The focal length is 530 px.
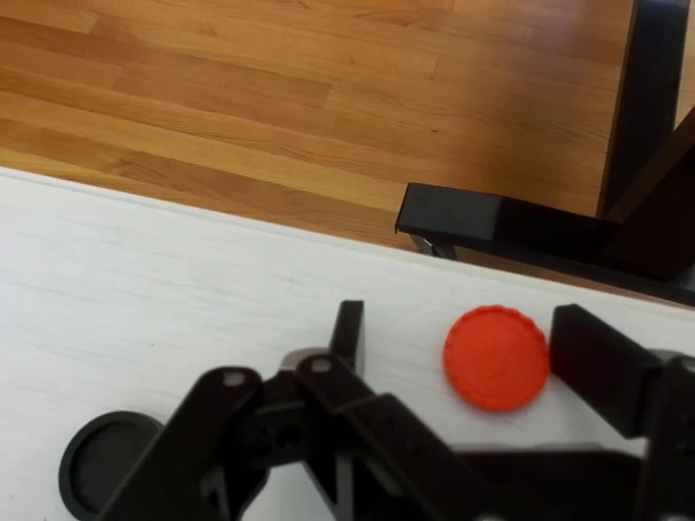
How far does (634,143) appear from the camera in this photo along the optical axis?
780 mm

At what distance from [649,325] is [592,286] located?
0.70 m

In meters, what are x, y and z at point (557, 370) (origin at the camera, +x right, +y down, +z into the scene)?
(0.063, 0.033, 0.158)

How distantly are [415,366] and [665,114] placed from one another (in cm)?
82.4

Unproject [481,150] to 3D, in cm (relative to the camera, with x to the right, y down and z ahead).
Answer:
(23.4, -19.2, 92.5)

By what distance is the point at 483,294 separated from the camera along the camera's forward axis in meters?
0.17

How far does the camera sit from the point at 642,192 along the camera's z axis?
1.820 ft

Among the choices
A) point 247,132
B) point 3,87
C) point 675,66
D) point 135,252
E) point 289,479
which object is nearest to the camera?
point 289,479

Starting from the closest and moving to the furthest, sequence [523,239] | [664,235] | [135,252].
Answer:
1. [135,252]
2. [664,235]
3. [523,239]

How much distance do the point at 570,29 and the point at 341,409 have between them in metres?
1.14

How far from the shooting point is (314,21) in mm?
1074

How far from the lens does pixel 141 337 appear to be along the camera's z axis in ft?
0.57

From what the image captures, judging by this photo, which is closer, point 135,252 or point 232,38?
point 135,252

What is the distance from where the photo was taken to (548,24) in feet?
3.41

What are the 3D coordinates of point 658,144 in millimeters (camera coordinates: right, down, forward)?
(461, -172, 775)

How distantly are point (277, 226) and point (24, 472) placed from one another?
106 mm

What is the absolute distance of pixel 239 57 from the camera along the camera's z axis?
1.05 m

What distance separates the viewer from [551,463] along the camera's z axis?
9.1 centimetres

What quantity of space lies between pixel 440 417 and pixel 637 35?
93.4 centimetres

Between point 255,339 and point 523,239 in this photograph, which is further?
point 523,239

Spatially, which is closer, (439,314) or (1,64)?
(439,314)

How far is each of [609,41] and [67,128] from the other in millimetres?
1050

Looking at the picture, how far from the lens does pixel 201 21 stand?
43.27 inches
